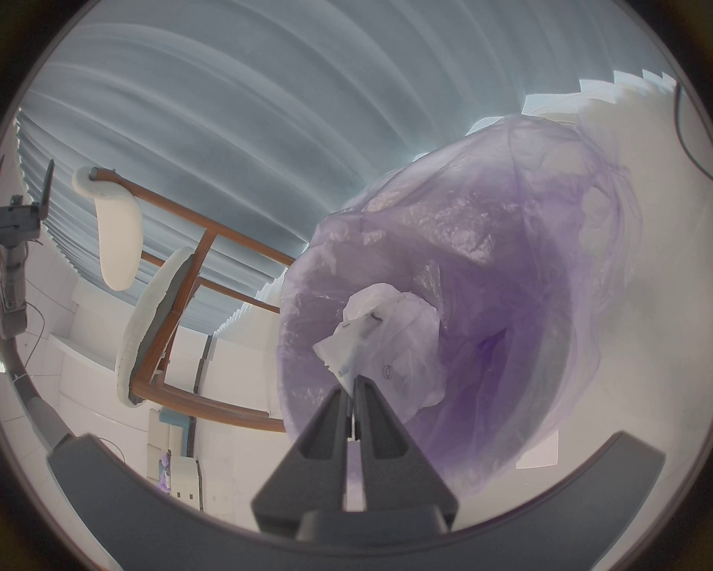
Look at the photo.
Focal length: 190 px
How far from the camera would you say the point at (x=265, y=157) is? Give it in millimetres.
467
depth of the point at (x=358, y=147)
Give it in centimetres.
46.7
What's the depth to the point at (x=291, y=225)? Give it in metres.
0.711
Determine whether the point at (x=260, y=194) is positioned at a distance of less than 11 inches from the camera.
No
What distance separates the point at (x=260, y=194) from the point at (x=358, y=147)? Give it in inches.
14.3
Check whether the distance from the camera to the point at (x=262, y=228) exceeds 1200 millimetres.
No
